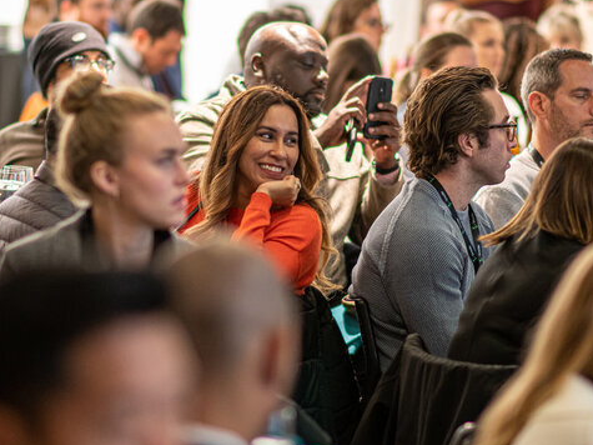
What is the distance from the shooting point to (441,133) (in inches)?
266

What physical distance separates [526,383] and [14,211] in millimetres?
2663

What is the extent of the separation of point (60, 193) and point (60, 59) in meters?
2.65

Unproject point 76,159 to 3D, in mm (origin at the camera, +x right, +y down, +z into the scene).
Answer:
(-451, -129, 4869)

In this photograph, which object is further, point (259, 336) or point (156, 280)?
point (259, 336)

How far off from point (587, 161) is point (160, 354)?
3.25 meters

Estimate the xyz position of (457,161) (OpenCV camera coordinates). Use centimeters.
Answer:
(45, -17, 672)

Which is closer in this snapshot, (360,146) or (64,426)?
(64,426)

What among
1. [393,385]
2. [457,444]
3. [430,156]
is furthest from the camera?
[430,156]

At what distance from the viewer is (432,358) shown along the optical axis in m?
4.92

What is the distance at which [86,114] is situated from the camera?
4.90 meters

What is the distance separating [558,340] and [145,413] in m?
1.55

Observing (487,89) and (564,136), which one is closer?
(487,89)

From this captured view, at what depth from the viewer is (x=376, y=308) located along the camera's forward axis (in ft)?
21.0

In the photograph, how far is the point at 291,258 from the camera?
6204mm

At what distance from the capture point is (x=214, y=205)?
261 inches

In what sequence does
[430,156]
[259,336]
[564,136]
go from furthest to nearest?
[564,136], [430,156], [259,336]

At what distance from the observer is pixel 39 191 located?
232 inches

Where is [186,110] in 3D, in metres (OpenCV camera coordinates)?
(-0.40, -0.40, 8.57)

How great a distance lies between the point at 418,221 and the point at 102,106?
1594 millimetres

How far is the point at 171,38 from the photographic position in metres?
12.7

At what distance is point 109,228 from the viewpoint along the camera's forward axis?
16.0ft

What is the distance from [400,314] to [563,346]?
288cm
